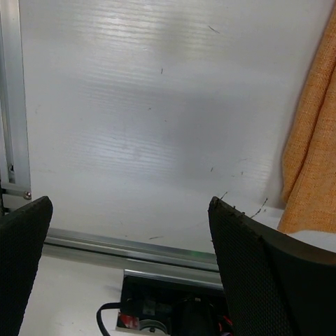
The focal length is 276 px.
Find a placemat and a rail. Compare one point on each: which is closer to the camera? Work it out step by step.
Placemat: at (321, 140), depth ≈ 23.6 cm
Rail: at (10, 98), depth ≈ 29.0 cm
Depths: 23.6 < 29.0
Answer: placemat
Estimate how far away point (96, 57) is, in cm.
25.4
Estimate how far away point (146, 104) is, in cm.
26.8
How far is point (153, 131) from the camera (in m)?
0.279
